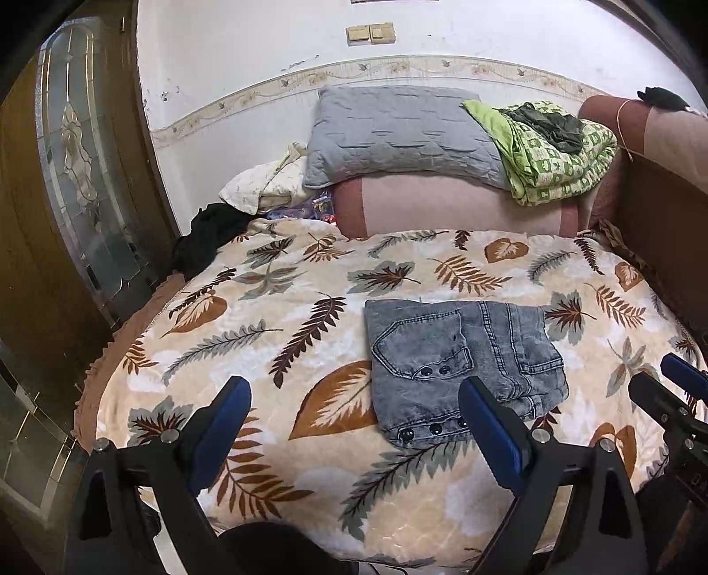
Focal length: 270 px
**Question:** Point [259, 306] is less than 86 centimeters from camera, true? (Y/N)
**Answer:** Y

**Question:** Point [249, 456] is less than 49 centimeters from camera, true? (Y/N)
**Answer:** Y

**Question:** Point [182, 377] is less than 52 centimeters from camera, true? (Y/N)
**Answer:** Y

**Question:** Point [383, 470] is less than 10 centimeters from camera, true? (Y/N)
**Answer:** N

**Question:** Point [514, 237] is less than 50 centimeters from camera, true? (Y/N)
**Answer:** N

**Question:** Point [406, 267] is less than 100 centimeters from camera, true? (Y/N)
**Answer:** Y

